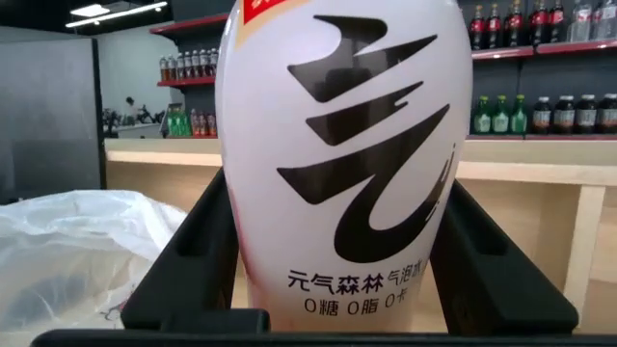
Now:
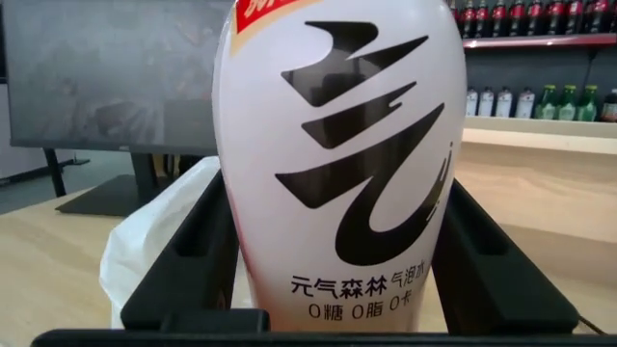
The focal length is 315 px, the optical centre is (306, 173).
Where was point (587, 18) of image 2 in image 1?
[507, 33]
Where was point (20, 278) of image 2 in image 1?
out of view
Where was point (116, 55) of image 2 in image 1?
out of view
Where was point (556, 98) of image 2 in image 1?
[491, 109]
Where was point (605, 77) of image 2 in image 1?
[534, 86]
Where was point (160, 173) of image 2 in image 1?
hidden
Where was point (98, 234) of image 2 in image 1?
out of view
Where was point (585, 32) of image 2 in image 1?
[506, 46]
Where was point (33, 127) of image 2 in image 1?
out of view
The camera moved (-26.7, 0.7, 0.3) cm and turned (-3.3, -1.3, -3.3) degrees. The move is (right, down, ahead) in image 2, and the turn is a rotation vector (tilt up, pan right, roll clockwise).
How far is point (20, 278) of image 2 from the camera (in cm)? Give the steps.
Same point in image 1: out of view, so can't triangulate
Estimated depth ≈ 42.7 cm
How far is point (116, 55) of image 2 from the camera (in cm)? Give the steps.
Same point in image 1: out of view, so can't triangulate
Estimated depth ≈ 59.1 cm
